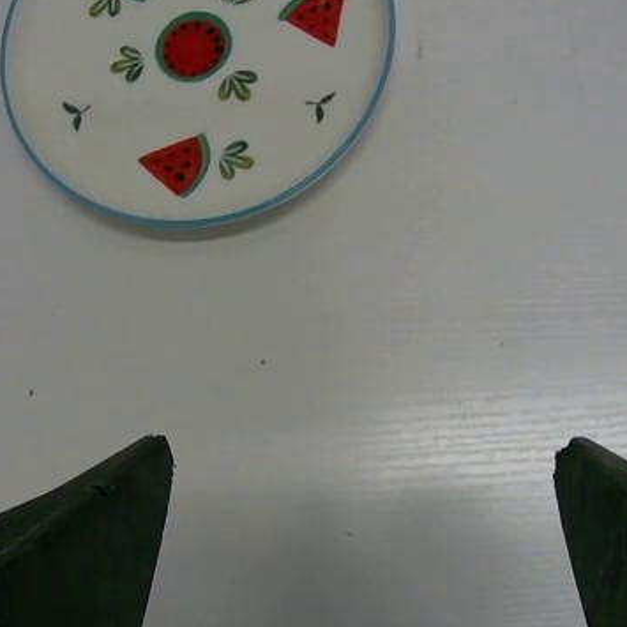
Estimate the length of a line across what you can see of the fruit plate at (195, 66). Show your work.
True size ~ 21.1 cm
Edge pixels: (2, 74), (387, 74)
Apparent size = 387 - 2 = 385 px
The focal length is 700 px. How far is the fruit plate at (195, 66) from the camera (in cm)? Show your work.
Depth = focal length * true size / apparent size = 700 * 21.1 / 385 = 38.4 cm
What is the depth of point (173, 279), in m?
0.348
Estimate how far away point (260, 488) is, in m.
0.323
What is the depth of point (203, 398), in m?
0.334
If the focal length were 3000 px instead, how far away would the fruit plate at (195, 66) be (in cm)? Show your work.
Depth = focal length * true size / apparent size = 3000 * 21.1 / 385 = 164.4 cm
